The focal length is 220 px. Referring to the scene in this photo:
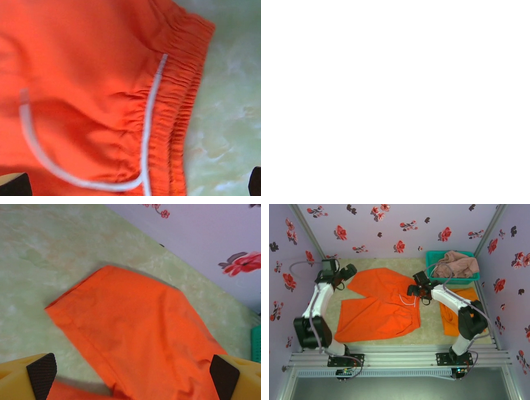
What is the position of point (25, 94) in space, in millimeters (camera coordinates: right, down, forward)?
(-101, -4, 217)

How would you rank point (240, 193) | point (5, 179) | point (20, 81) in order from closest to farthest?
point (5, 179) < point (240, 193) < point (20, 81)

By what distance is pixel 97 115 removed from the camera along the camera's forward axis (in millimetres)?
199

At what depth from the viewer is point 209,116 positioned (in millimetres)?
188

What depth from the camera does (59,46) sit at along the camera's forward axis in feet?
0.665

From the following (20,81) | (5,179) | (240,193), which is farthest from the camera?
(20,81)

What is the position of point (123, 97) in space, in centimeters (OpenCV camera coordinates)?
(-0.6, -0.1, 19.6)

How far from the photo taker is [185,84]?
0.184m

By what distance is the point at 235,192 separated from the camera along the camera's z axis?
18.3cm

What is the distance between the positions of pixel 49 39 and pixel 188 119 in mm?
143

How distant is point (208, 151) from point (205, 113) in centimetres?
3.3

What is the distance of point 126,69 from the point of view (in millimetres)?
193

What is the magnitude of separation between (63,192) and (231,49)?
0.197 meters

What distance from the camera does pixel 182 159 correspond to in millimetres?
189

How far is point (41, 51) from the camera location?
0.685ft

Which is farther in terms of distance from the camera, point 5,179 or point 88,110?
point 88,110

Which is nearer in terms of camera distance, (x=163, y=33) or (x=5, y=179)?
(x=5, y=179)

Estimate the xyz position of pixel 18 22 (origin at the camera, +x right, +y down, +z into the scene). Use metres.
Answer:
(-0.107, -0.073, 0.214)

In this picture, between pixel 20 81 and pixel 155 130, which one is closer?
pixel 155 130

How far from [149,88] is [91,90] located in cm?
5.1

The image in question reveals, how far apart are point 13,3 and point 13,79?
0.073 metres

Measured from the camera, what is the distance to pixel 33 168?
0.709 feet

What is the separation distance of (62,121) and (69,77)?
0.133 feet
